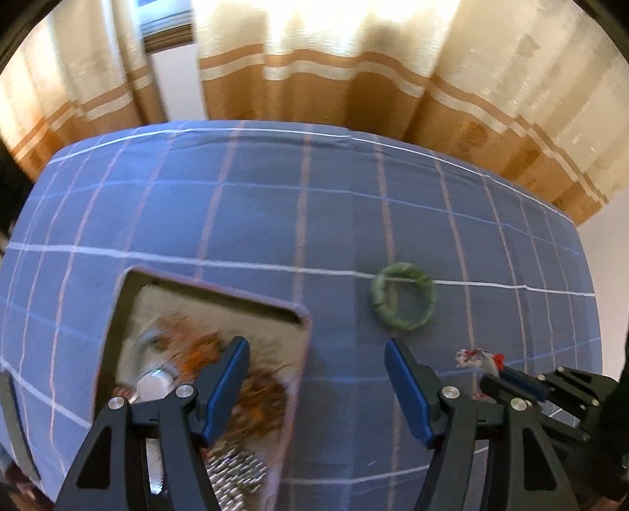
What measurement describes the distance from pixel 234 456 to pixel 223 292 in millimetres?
130

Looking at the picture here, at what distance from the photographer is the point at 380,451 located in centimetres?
15.8

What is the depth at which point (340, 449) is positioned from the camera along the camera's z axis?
6.18 inches

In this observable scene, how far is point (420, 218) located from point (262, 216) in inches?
6.73

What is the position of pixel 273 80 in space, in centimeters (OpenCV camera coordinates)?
(-9.0, -39.1, 45.6)

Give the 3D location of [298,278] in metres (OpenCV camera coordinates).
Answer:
(-0.014, 0.020, 0.218)

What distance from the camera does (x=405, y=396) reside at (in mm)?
81

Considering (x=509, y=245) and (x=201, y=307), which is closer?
(x=201, y=307)

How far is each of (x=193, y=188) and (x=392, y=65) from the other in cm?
58.5

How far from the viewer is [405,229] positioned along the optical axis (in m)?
0.26

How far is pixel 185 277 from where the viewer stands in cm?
20.5

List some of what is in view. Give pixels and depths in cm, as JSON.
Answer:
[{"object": "tin", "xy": [302, 350], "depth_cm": 18.5}]

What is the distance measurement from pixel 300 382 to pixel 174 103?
0.85 m

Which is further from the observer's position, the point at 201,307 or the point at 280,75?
the point at 280,75

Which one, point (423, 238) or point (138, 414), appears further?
point (423, 238)

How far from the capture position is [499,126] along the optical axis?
19.16 inches

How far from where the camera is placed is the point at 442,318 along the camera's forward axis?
0.22 meters

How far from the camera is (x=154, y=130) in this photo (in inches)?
11.00
